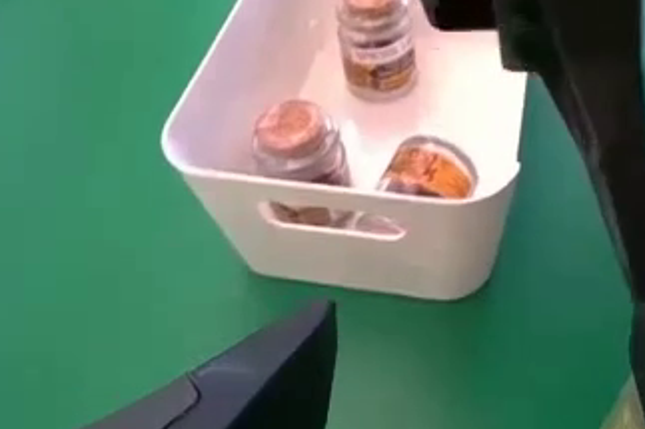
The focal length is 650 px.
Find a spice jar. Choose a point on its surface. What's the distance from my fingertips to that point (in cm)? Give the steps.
Where the fingertips would meet: pixel (473, 335), depth ≈ 11.0 cm
Spice jar: pixel (374, 14), depth ≈ 32.9 cm
Ahead = object depth − fingertip depth = 32.9 − 11.0 = 21.9 cm
Right of the fingertips ≈ -3.0 cm
Down from the fingertips ≈ -12.5 cm
Straight-line distance = √(ahead² + right² + down²) = √(21.9² + (-3.0)² + (-12.5)²) = 25.4 cm
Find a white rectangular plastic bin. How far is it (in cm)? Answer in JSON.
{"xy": [272, 62], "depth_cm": 33.4}
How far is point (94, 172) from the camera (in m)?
0.352
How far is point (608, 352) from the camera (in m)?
0.276
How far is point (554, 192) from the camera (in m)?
0.329
